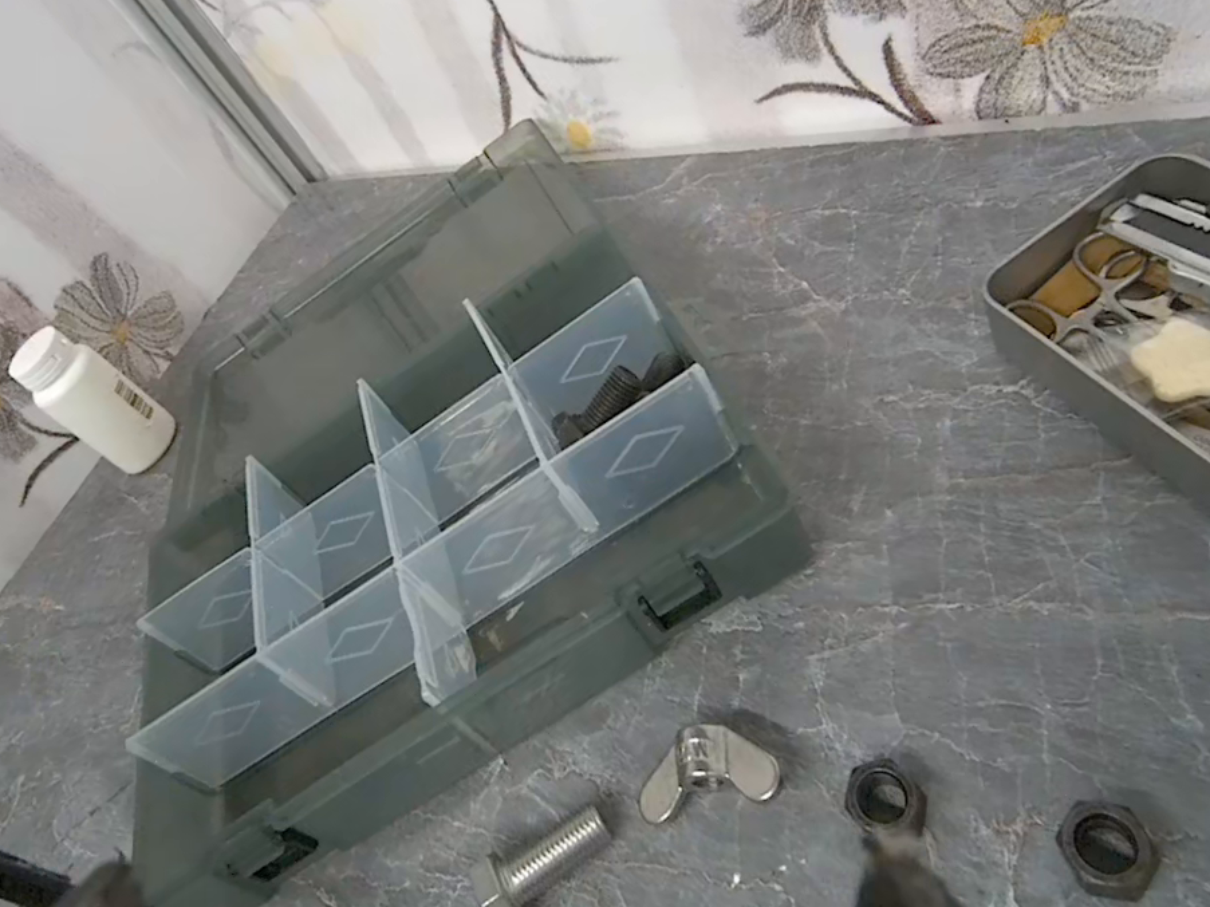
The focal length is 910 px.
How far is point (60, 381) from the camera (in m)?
0.599
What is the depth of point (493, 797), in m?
0.359
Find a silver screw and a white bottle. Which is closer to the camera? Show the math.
Silver screw: pixel (505, 876), depth ≈ 31.8 cm
White bottle: pixel (67, 374), depth ≈ 60.1 cm
Depths: 31.8 < 60.1
Answer: silver screw
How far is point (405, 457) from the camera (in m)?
0.426
